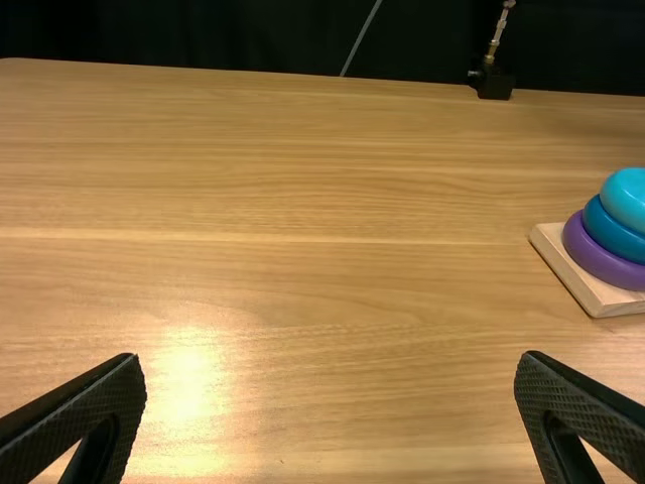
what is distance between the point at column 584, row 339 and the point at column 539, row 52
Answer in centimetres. About 50.1 centimetres.
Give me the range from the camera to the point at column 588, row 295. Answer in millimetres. About 272 millimetres.
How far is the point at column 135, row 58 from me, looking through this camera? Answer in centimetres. About 56.7 centimetres.
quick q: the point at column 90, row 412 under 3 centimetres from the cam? No.
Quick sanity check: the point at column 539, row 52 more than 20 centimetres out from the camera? Yes.
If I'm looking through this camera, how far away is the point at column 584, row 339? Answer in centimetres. About 26.1 centimetres.
